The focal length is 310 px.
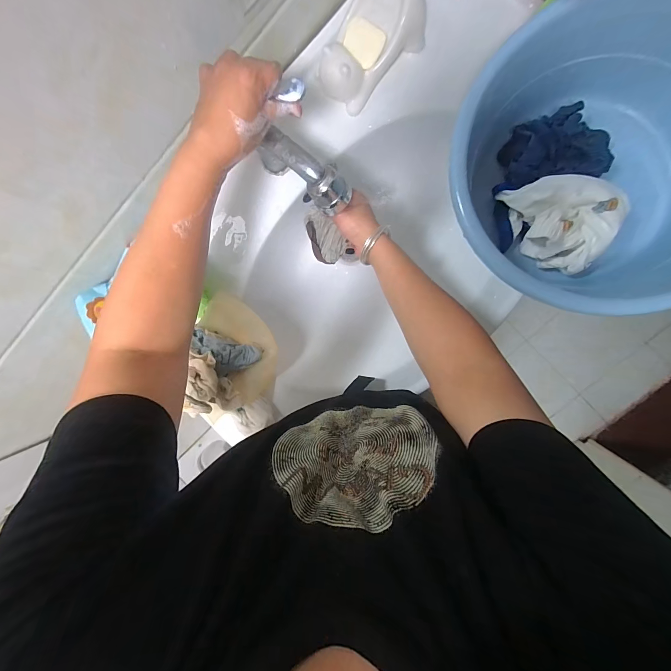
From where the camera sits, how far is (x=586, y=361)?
4.111 ft

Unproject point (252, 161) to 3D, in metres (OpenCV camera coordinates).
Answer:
(-0.133, -0.279, 0.491)

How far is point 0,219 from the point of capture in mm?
333

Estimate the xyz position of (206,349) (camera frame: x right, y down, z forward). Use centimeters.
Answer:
(-20.5, 2.2, 48.6)

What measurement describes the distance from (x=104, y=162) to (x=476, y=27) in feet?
1.88

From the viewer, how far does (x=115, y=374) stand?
261 mm

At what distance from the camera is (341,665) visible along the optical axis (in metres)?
0.15

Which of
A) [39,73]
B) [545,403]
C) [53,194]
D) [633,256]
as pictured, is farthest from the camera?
[545,403]

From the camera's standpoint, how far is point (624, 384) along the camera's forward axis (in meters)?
1.23

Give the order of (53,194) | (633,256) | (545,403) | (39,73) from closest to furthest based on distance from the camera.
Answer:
(39,73)
(53,194)
(633,256)
(545,403)

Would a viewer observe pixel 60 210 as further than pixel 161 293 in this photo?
Yes

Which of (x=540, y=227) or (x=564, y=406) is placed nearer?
(x=540, y=227)

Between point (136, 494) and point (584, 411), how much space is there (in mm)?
1492

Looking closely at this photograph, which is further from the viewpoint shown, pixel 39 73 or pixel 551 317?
pixel 551 317

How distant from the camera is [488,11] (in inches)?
17.98

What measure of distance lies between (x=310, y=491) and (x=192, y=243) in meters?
0.25

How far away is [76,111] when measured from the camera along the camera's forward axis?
1.004 feet

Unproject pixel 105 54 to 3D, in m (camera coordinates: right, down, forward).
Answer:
(-0.216, -0.264, 0.289)

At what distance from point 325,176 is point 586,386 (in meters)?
1.44

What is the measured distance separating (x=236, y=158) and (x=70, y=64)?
157 millimetres

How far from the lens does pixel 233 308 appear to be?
1.650ft

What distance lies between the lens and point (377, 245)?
1.355 feet

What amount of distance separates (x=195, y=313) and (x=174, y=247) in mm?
74
